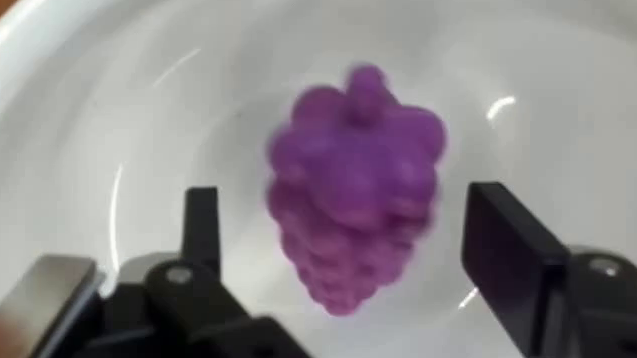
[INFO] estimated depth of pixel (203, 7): 193 mm
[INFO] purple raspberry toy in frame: 1
